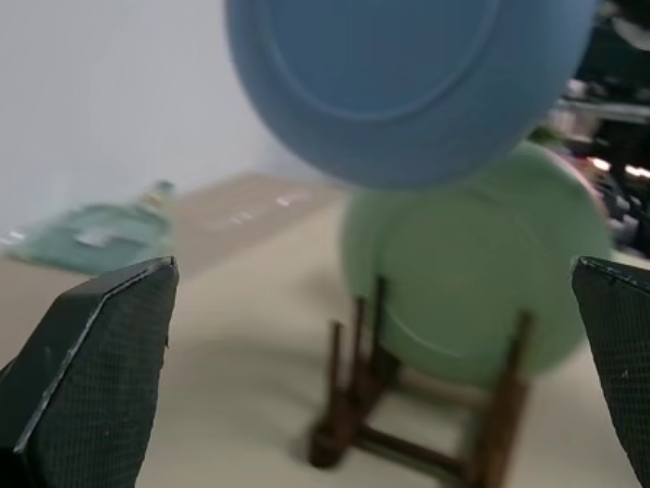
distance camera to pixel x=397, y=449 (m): 0.355
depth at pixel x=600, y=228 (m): 0.348
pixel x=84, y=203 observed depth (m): 0.697
